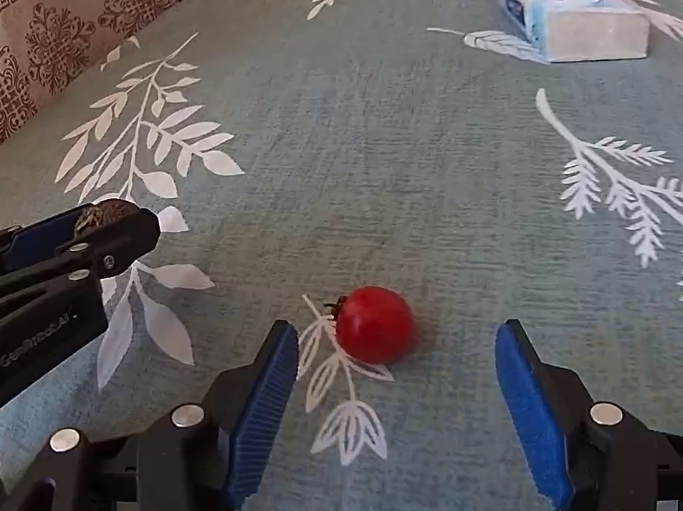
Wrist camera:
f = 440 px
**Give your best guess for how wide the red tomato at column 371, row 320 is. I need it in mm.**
28 millimeters.

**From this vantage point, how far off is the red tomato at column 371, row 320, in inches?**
6.0 inches.

